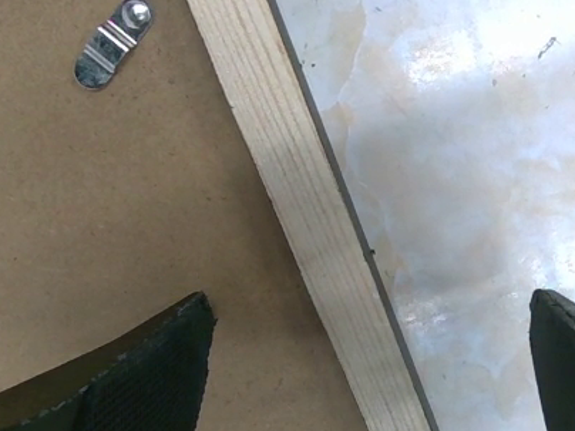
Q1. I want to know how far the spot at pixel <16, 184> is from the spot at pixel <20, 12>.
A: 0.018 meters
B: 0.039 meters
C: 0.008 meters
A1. B: 0.039 meters

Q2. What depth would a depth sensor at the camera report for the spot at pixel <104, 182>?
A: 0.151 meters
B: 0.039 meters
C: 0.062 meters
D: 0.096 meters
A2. A: 0.151 meters

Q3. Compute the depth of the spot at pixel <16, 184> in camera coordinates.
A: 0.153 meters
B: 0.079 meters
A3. A: 0.153 meters

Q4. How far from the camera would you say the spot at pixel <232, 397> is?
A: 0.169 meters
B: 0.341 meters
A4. A: 0.169 meters

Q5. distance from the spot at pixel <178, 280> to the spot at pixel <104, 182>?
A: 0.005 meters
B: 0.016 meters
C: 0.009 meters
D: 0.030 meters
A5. D: 0.030 meters

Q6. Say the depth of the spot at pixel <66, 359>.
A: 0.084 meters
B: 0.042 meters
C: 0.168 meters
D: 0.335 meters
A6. C: 0.168 meters

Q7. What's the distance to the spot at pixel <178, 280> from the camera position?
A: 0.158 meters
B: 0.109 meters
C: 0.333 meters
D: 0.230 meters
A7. A: 0.158 meters

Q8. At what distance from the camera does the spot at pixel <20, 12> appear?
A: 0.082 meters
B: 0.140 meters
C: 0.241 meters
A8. B: 0.140 meters

